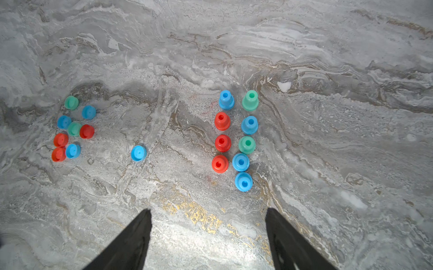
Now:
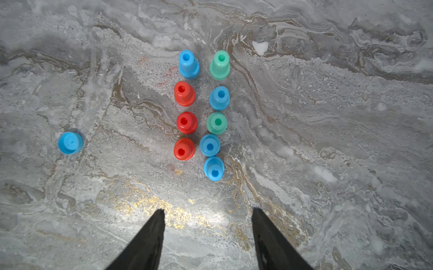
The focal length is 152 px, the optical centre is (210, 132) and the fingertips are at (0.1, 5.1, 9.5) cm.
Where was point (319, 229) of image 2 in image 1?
[351, 257]
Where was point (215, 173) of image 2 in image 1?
[244, 185]
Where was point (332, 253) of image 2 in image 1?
out of view
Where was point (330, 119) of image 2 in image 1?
[354, 147]
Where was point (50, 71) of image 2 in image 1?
[132, 104]
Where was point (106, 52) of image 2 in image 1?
[169, 91]
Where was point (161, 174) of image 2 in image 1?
[200, 184]
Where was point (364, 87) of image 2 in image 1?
[388, 118]
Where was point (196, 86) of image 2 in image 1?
[230, 115]
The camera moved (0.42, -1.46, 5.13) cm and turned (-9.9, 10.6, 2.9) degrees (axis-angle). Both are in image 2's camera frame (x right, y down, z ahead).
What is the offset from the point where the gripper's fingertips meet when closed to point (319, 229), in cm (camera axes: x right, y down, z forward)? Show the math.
Same point in image 1: (351, 257)
Lens distortion: small
Corrected for the turn = (351, 257) rotated by (9.9, -10.6, -2.9) degrees = (299, 201)
Parallax in y = 201 − 229 = -28 px
Pixels from centre = 201 − 132 = 69 px
Depth = (focal length × move down − pixels from centre × move ahead) ÷ parallax = (152 × (-1.46) − 69 × 5.13) ÷ (-28) = (-221.92 − 353.97) ÷ (-28) = -575.89 ÷ (-28) = 20.6 cm
Right of the camera ≈ 14.9 cm
Down from the camera ≈ 12.4 cm
Offset = (right, down, depth) − fingertips = (14.9, 12.4, 20.6) − (0.1, 5.1, 9.5) = (14.8, 7.3, 11.1) cm
Is that point where the fingertips would close? no
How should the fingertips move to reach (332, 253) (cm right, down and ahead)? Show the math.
Same point in image 1: out of view, so can't triangulate
Depth ≈ 20.1 cm
Right of the camera ≈ 16.3 cm
Down from the camera ≈ 15.0 cm
Offset = (right, down, depth) − fingertips = (16.3, 15.0, 20.1) − (0.1, 5.1, 9.5) = (16.2, 9.9, 10.6) cm
Is that point where the fingertips would close? no
